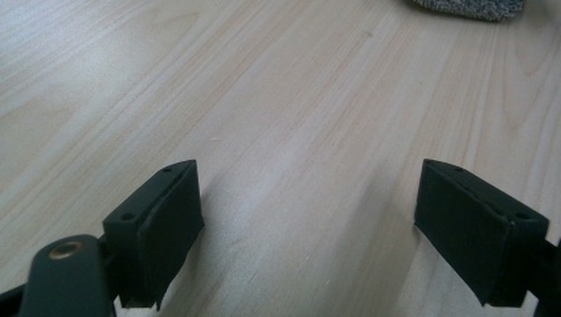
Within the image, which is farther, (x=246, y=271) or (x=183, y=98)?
(x=183, y=98)

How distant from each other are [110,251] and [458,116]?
14.5 cm

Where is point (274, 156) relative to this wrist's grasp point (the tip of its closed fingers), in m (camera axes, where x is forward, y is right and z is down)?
(0.005, -0.012, -0.008)

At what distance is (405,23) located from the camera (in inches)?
6.50

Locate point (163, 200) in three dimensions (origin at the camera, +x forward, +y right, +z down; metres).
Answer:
(0.069, -0.028, 0.010)

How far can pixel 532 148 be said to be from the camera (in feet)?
0.41

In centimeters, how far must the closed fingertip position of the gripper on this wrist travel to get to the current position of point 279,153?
1.5

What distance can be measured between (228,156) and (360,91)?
70 millimetres

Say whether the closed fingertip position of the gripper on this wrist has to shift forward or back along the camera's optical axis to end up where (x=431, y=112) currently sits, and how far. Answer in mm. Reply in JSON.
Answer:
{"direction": "forward", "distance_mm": 20}

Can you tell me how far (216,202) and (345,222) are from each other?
0.05m

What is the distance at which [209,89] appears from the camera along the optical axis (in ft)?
0.44

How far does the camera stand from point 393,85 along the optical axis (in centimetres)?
14.1

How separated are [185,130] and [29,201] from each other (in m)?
0.06

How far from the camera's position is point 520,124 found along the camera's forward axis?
5.23 inches

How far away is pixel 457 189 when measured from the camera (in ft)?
0.24

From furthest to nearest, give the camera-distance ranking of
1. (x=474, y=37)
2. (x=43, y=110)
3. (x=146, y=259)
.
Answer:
1. (x=474, y=37)
2. (x=43, y=110)
3. (x=146, y=259)

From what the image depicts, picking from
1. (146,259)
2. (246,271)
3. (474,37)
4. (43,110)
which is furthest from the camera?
(474,37)

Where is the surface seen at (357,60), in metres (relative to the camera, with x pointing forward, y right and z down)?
(0.148, 0.040, -0.051)

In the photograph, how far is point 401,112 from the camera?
0.13 meters

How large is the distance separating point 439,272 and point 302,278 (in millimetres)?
48

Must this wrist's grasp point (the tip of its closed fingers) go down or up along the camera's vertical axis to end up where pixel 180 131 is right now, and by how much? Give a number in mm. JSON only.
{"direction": "up", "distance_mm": 19}

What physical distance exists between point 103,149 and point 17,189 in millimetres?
32

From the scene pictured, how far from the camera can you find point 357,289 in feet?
0.31

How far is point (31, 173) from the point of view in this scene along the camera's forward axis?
0.11 metres

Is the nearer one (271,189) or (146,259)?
(146,259)

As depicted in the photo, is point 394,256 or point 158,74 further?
point 158,74

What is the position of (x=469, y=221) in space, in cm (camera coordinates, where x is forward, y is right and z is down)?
(7.1, 4.7, 1.5)
